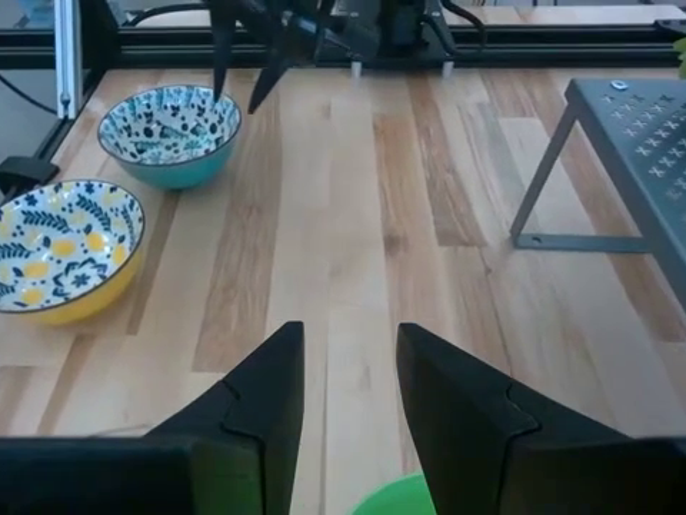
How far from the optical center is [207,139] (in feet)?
1.431

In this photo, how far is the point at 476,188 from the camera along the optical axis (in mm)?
429

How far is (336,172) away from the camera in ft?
1.435

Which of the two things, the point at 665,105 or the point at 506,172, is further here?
the point at 506,172

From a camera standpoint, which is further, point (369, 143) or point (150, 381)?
point (369, 143)

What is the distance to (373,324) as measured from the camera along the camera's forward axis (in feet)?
1.077

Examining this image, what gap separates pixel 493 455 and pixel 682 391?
1.029 ft

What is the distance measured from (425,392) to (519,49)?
23.51 inches

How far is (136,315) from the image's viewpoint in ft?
1.060

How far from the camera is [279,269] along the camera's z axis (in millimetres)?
357

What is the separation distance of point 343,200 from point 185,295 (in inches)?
6.31

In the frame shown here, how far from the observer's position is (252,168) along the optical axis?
438 millimetres

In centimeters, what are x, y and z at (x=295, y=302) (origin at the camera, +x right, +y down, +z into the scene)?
(-3.6, 3.3, 33.7)

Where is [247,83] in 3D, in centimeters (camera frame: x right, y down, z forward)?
(-11.3, -20.6, 54.2)

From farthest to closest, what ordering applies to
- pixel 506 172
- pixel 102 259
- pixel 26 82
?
pixel 26 82 > pixel 506 172 > pixel 102 259

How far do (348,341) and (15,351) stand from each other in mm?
230

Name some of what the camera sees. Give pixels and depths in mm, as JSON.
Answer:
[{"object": "perforated grey metal stand", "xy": [675, 158], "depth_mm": 239}]

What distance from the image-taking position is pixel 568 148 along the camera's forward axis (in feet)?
1.547
